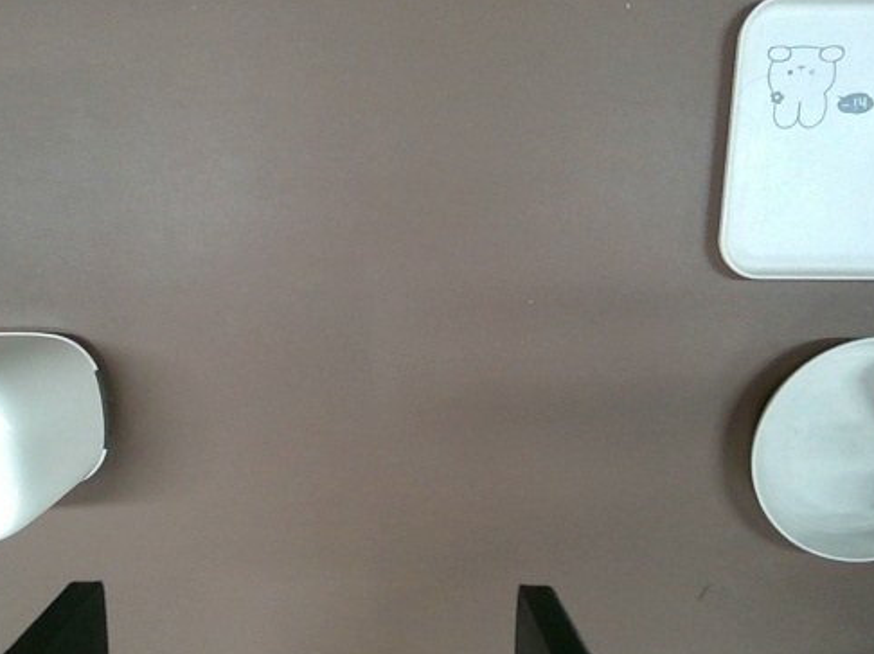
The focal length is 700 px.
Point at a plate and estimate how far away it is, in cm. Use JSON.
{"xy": [838, 450], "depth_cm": 60.9}
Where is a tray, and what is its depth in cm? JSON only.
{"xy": [826, 123], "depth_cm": 55.6}
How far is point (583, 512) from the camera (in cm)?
62.5
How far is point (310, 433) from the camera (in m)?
0.614
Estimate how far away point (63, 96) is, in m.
0.564
